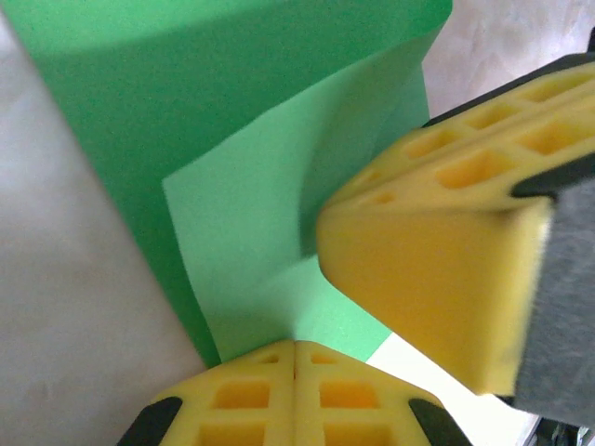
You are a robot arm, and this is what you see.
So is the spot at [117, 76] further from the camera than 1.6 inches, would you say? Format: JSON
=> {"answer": true}
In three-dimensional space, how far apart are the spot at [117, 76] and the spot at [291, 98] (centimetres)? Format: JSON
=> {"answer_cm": 3.5}
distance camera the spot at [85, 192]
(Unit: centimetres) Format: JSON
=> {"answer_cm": 6.0}
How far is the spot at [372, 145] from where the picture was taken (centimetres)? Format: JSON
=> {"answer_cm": 9.7}
